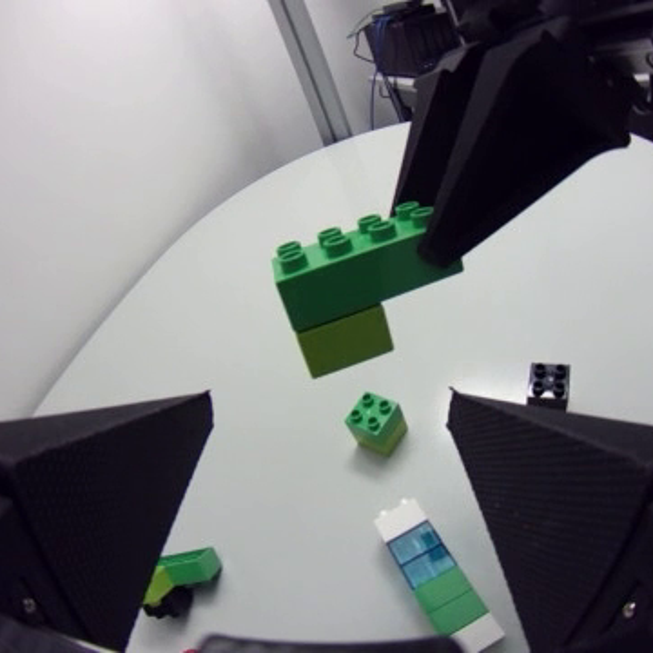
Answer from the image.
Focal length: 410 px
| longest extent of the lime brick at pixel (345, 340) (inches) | 1.2 |
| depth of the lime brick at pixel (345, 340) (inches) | 5.5 |
